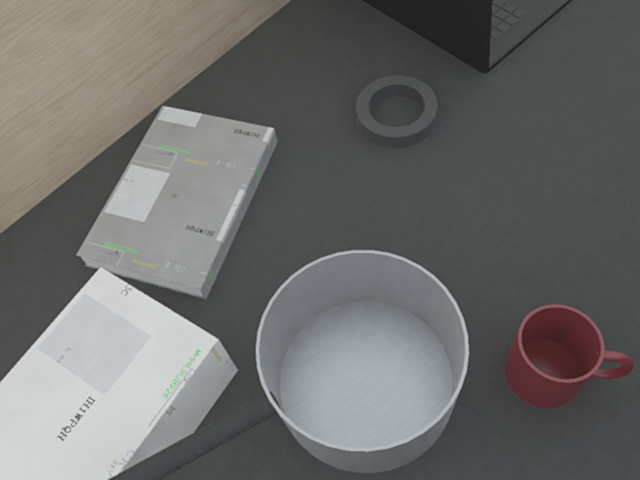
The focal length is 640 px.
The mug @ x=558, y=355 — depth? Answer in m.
0.695 m
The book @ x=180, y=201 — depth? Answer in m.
0.818 m
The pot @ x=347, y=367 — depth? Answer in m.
0.712 m
